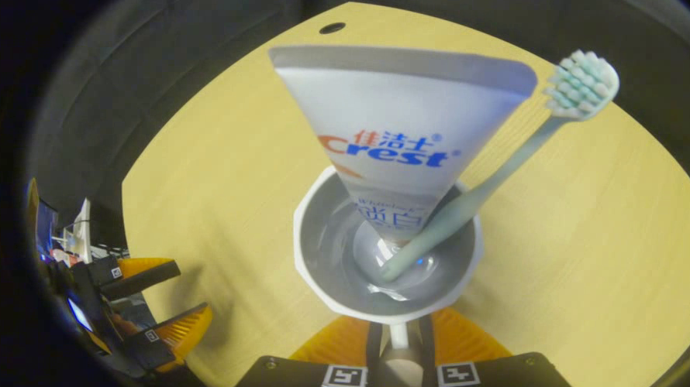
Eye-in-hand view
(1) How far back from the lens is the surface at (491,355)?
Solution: 6.5 centimeters
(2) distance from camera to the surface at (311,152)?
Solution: 29.2 centimeters
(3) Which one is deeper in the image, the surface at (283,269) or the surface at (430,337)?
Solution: the surface at (283,269)
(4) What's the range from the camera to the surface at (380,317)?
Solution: 8.7 centimeters
